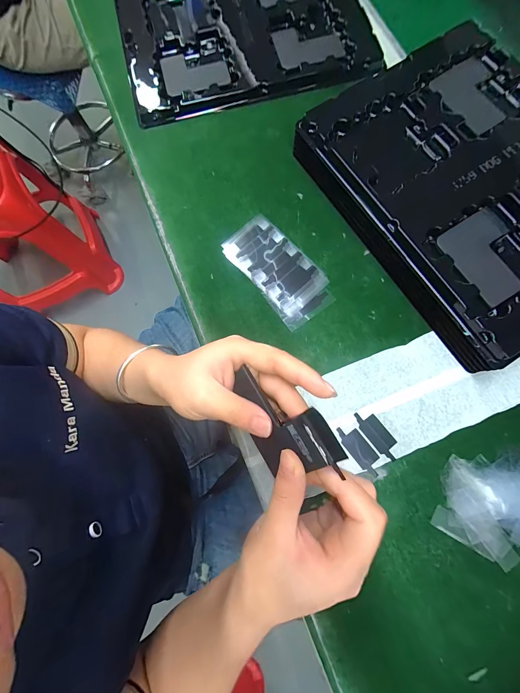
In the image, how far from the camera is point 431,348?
27.3 centimetres

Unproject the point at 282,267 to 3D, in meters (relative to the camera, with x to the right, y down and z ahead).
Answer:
(0.024, -0.081, 0.293)

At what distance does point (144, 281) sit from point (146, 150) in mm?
1271

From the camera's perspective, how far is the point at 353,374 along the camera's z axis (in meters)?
0.270

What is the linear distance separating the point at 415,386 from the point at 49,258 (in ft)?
4.349

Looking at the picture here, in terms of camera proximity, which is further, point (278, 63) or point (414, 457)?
point (278, 63)

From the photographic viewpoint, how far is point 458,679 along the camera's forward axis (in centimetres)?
21.8

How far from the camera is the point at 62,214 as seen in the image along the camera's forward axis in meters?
1.240

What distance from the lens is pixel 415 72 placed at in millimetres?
279

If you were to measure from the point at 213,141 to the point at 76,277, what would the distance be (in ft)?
2.823

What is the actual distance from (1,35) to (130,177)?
509 millimetres

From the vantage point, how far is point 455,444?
0.253m

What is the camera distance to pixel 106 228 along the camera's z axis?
4.257 feet

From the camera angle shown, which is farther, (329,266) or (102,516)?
(329,266)

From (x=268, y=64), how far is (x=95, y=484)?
0.476 metres

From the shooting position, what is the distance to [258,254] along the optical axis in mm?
297

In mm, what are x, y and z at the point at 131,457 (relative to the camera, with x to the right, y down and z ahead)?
(-129, 111, 286)

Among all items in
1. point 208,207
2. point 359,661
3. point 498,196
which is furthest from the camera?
point 208,207

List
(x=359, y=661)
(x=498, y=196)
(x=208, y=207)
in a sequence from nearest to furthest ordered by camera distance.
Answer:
(x=359, y=661)
(x=498, y=196)
(x=208, y=207)

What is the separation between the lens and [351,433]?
0.259 metres

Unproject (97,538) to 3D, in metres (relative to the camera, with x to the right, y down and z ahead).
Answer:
(-0.128, 0.151, 0.225)

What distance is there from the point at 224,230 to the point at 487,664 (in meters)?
0.434
